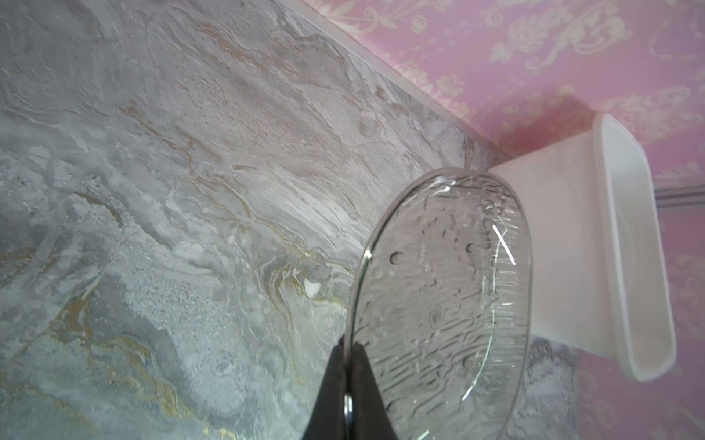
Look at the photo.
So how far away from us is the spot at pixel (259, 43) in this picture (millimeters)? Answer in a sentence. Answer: The spot at pixel (259, 43) sits 291 mm from the camera.
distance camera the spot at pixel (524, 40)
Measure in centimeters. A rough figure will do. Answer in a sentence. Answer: From where the picture was taken, the spot at pixel (524, 40) is about 34 cm away.
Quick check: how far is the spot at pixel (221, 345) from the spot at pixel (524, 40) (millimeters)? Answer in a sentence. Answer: The segment joining the spot at pixel (221, 345) and the spot at pixel (524, 40) has a length of 505 mm.
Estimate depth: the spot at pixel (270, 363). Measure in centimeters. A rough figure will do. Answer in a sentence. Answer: Looking through the camera, the spot at pixel (270, 363) is about 26 cm away.
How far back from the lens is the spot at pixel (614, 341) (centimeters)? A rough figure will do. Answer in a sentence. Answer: The camera sees the spot at pixel (614, 341) at a depth of 29 cm.
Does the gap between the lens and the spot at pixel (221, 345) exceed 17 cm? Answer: Yes.
